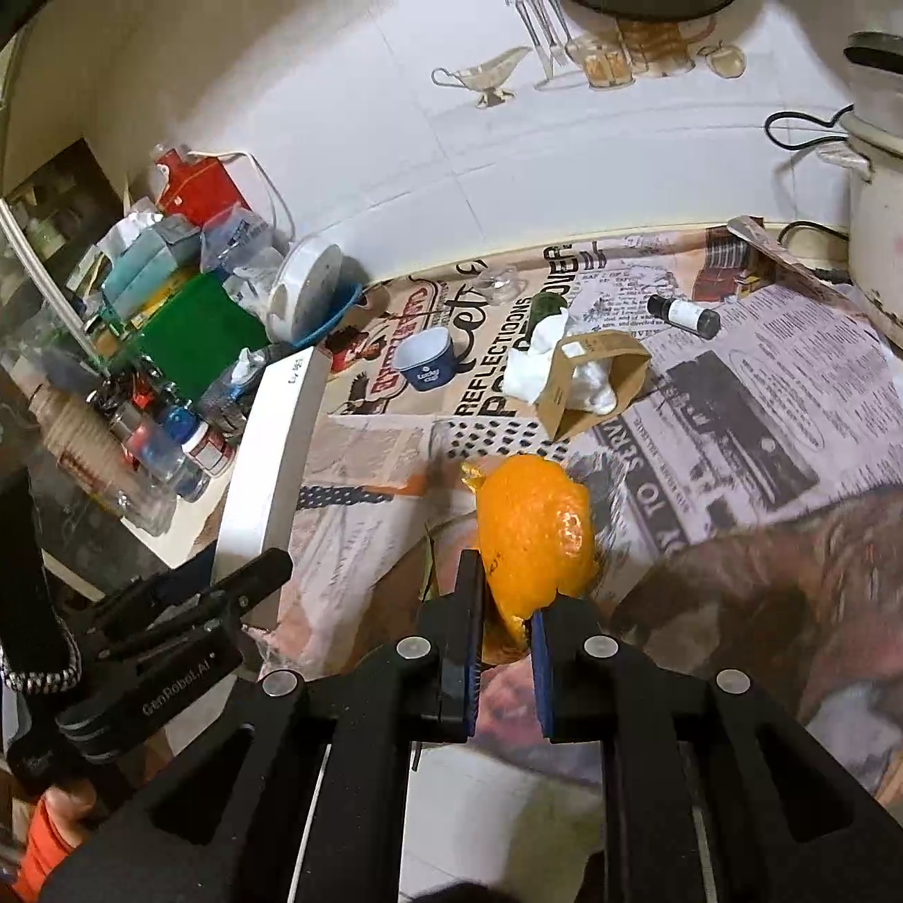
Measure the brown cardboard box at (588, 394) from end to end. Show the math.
Physical size ≈ 9.1 cm
Endpoints: (574, 435), (612, 330)
Apparent size = sqrt((612 - 574)^2 + (435 - 330)^2) = 112 px
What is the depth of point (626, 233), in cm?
47.0
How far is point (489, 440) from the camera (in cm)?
37.9
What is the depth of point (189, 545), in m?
0.48
